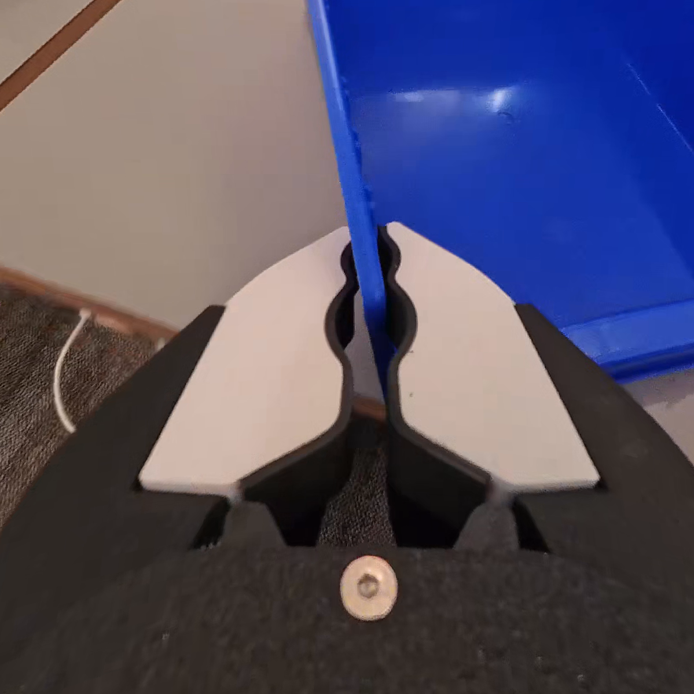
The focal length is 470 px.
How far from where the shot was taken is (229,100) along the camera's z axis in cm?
24.8

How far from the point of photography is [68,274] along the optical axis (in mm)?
213

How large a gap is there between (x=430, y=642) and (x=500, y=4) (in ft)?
1.127

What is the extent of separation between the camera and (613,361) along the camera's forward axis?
0.135 metres

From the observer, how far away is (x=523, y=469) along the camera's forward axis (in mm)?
67

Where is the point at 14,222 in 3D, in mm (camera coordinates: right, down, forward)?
(-156, -62, 223)

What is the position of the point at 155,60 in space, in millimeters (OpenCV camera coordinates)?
(-115, -175, 261)

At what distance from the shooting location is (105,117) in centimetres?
24.6

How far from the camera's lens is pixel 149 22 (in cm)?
27.3

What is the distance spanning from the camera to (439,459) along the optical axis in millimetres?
70

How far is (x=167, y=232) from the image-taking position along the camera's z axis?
219 mm

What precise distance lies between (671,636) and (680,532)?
0.049 feet

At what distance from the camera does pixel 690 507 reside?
62 millimetres

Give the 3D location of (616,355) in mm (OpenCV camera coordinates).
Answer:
(79, 1, 135)
